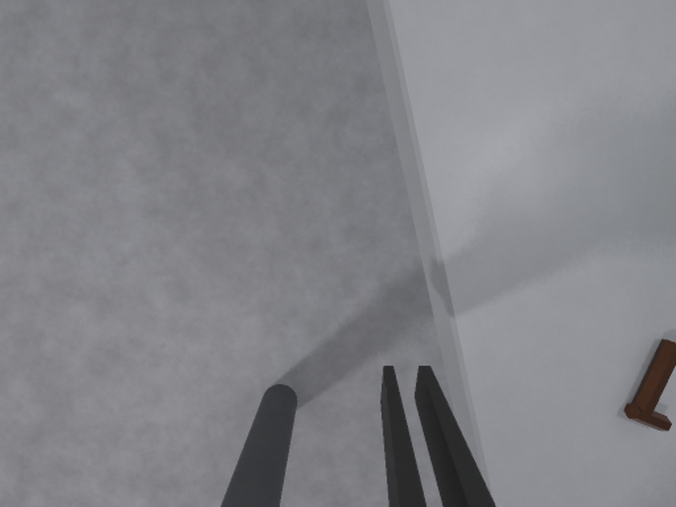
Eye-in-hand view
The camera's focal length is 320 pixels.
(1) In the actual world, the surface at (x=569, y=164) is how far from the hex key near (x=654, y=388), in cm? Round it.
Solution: 11 centimetres
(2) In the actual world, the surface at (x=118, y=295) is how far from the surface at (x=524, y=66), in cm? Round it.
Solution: 93 centimetres
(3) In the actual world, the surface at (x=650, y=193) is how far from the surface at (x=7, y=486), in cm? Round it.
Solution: 134 centimetres
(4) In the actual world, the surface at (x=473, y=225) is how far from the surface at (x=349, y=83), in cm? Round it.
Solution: 75 centimetres
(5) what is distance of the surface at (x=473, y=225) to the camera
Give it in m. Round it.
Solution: 0.15 metres
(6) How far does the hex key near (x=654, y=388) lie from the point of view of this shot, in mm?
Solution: 147 millimetres
